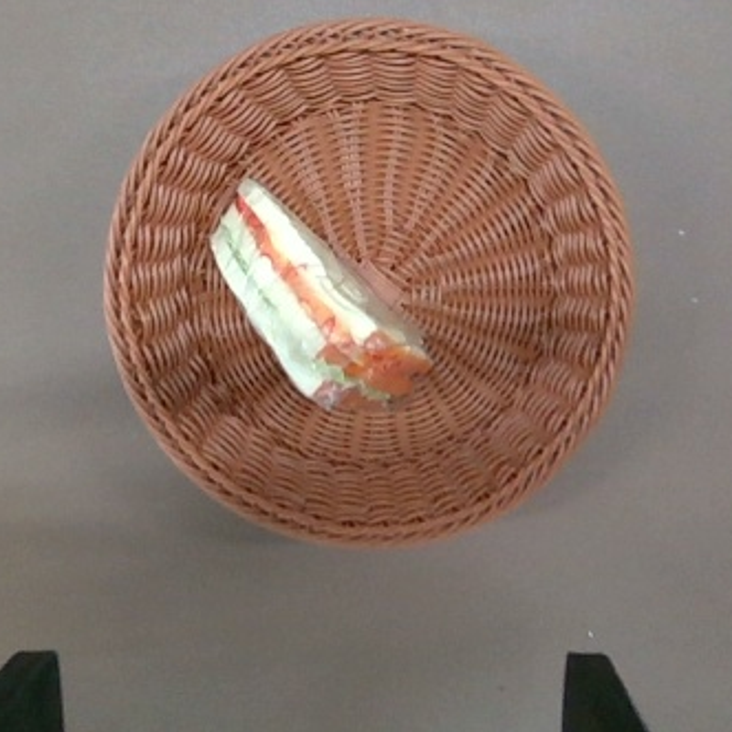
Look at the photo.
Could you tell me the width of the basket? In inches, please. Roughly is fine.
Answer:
11 in
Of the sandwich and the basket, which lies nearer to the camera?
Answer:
the sandwich
